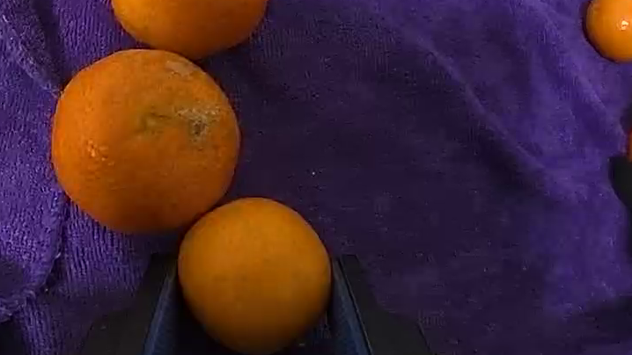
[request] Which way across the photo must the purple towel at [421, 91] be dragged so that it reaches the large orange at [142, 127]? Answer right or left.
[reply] left
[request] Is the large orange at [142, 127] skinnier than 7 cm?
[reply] Yes
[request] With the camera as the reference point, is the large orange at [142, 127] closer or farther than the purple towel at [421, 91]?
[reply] closer
